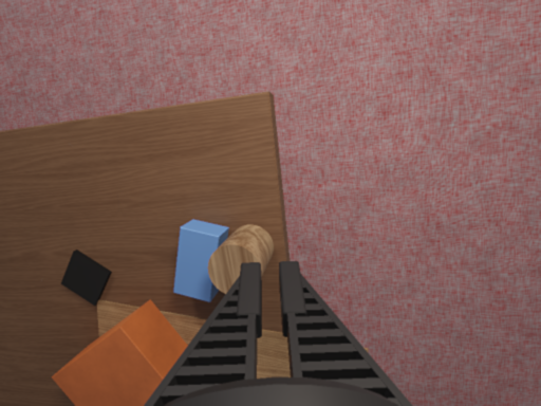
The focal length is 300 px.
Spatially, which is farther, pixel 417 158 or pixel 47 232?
pixel 417 158

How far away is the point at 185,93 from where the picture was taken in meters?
0.97

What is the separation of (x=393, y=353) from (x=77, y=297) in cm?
101.9

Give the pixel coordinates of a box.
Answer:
[197,258]

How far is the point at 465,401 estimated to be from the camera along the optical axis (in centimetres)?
101.2

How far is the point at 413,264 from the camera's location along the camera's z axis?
950 mm

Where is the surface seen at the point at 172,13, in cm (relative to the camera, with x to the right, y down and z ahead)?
(-30.8, -59.7, 93.0)

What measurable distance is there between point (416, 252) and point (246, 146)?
83.8 cm

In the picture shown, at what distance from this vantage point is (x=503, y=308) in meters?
0.93

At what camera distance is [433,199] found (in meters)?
0.90

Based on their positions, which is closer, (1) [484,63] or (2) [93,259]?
(2) [93,259]

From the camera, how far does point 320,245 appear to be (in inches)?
39.16

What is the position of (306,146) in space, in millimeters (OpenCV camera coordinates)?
(116, -179, 937)

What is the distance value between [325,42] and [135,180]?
2.515 feet

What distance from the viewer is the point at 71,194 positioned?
0.34m

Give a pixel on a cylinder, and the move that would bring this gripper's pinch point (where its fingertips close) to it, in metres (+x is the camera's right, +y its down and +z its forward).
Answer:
[239,252], offset (-0.026, 0.007, 0.106)

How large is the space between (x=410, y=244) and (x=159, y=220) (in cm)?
84.2

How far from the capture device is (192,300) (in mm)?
343

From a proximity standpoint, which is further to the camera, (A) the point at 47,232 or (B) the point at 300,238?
(B) the point at 300,238

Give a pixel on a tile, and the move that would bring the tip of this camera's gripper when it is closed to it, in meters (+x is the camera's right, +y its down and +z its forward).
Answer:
(86, 277), offset (-0.223, 0.056, 0.212)
